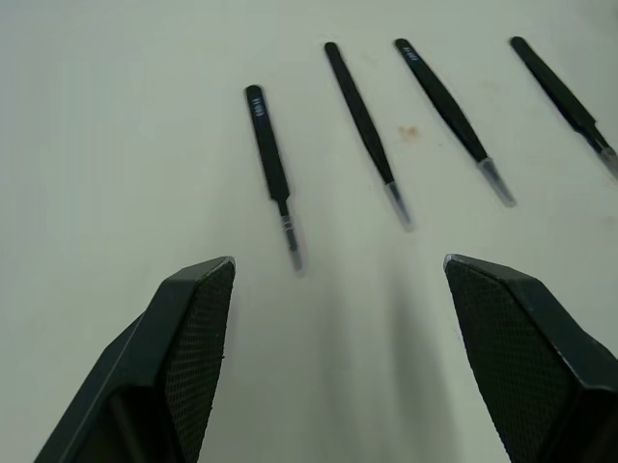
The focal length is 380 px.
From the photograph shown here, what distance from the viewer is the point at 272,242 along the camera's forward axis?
148mm

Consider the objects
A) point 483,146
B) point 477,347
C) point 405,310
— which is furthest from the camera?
point 483,146

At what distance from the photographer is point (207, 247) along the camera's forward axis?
14.6 cm

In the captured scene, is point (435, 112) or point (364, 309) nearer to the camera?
point (364, 309)

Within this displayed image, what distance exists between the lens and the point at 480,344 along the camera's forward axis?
0.085 m

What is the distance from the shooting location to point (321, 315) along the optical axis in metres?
0.133

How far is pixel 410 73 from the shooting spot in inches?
7.89

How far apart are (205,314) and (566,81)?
218mm

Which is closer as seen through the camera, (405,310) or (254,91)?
(405,310)

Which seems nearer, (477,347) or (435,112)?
(477,347)

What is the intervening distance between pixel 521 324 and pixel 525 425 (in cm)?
1.8

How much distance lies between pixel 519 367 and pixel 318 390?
0.067m

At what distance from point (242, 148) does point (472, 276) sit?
11.9 centimetres

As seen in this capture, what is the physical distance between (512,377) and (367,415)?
5.7 centimetres

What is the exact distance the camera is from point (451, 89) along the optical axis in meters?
0.194

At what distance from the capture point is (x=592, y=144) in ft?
0.574

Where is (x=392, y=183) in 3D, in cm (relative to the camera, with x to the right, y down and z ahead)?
(3.6, -2.0, 16.3)

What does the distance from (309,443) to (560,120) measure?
7.23 inches

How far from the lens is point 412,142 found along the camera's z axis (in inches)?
6.93

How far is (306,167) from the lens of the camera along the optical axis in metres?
0.168

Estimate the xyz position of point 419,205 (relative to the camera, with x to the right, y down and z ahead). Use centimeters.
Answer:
(4.6, -1.0, 15.7)

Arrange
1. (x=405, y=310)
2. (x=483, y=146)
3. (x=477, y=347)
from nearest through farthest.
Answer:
(x=477, y=347), (x=405, y=310), (x=483, y=146)

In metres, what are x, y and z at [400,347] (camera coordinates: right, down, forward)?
(0.031, 0.040, 0.127)
